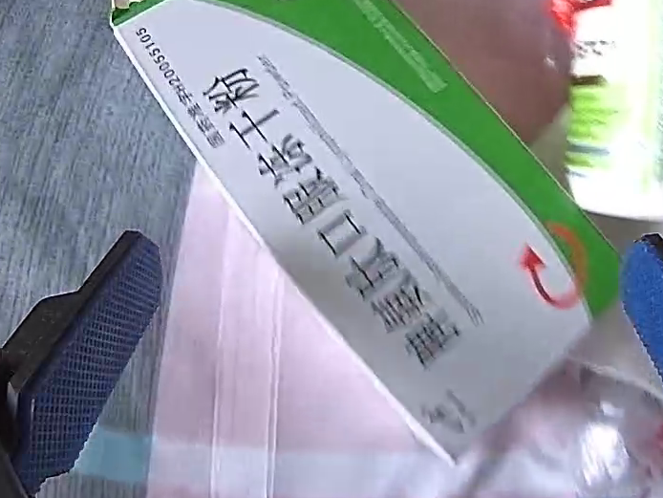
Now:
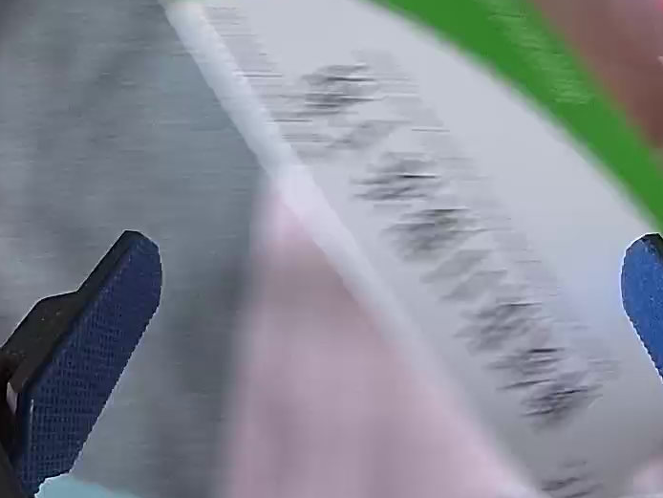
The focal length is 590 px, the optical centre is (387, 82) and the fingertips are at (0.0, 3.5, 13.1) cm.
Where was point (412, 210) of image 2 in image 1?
[297, 179]
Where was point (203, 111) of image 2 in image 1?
[144, 102]
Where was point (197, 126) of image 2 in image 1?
[139, 114]
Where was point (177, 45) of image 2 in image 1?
[121, 50]
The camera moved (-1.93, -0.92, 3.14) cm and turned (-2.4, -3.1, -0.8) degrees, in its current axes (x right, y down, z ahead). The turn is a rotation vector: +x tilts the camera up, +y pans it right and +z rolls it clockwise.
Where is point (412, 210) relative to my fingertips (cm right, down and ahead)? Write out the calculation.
In image 1: (297, 179)
Lens distortion: small
Without the rotation = (297, 179) rotated by (2.4, 3.1, 0.8) degrees = (329, 152)
Shift in x = 329 - 412 = -83 px
Pixels from centre = 329 - 387 = -58 px
Depth = (focal length * move right - pixels from centre * move ahead) / shift = (590 * (-1.93) - (-58) * 3.14) / (-83) = (-1138.7 - (-182.12)) / (-83) = -956.58 / (-83) = 11.5 cm
Right of the camera = (x - centre x) * depth / focal length = (412 - 387) * 11.5 / 590 = 0.5 cm
Down from the camera = (y - centre y) * depth / focal length = (210 - 82) * 11.5 / 590 = 2.5 cm
From the fingertips = (right, down, depth) - fingertips = (0.5, 2.5, 11.5) - (0.0, 3.5, 13.1) = (0.5, -1.0, -1.6) cm
Between the fingers? maybe
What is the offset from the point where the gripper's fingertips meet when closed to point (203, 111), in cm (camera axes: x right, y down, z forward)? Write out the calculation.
In image 1: (144, 102)
Lens distortion: noticeable, but triangulation still works here
Without the rotation = (144, 102) rotated by (2.4, 3.1, 0.8) degrees = (181, 74)
Shift in y = 74 - 111 = -37 px
Pixels from centre = 74 - 82 = -8 px
Depth = (focal length * move down - pixels from centre * move ahead) / shift = (590 * (-0.92) - (-8) * 3.14) / (-37) = (-542.8 - (-25.12)) / (-37) = -517.68 / (-37) = 14.0 cm
Right of the camera = (x - centre x) * depth / focal length = (203 - 387) * 14.0 / 590 = -4.4 cm
Down from the camera = (y - centre y) * depth / focal length = (111 - 82) * 14.0 / 590 = 0.7 cm
From the fingertips = (right, down, depth) - fingertips = (-4.4, 0.7, 14.0) - (0.0, 3.5, 13.1) = (-4.4, -2.8, 0.9) cm
Between the fingers? no
